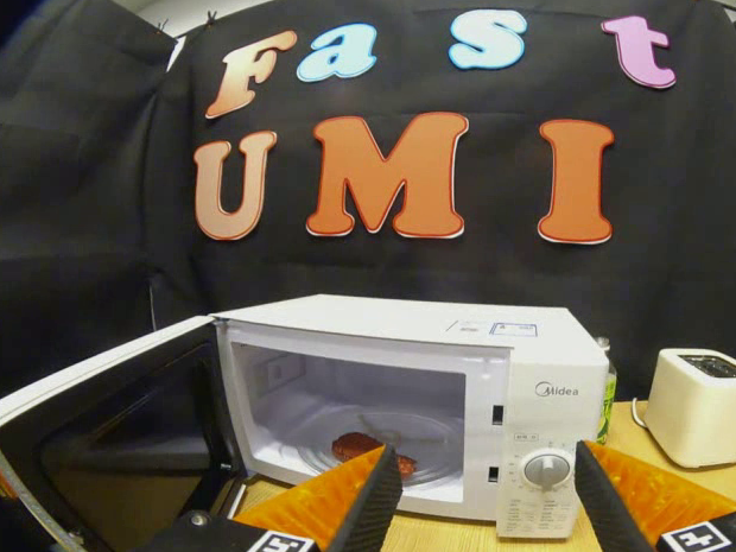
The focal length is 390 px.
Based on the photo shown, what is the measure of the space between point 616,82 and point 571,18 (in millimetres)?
248

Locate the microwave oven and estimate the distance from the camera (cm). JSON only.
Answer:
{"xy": [418, 403], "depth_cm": 61.0}

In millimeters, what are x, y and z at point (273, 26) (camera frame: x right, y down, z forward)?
(-389, -887, 945)

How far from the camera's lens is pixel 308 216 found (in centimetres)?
89.1

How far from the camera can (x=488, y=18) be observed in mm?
713

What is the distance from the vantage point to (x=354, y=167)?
829 mm

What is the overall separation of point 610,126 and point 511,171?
26.5 cm

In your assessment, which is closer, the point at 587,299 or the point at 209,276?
the point at 587,299

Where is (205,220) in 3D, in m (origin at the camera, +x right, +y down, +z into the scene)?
(-0.482, -0.176, 1.017)

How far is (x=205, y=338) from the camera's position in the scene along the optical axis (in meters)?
0.41

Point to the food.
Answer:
[365,444]

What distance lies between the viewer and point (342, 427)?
541 millimetres

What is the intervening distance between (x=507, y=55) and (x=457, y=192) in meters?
0.41

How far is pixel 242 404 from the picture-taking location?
1.476 feet

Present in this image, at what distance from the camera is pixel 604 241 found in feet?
2.19

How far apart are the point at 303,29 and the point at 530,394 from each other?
3.907ft

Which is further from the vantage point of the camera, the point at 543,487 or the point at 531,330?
the point at 531,330

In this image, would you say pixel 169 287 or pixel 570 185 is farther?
pixel 169 287

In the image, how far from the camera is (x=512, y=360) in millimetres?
280
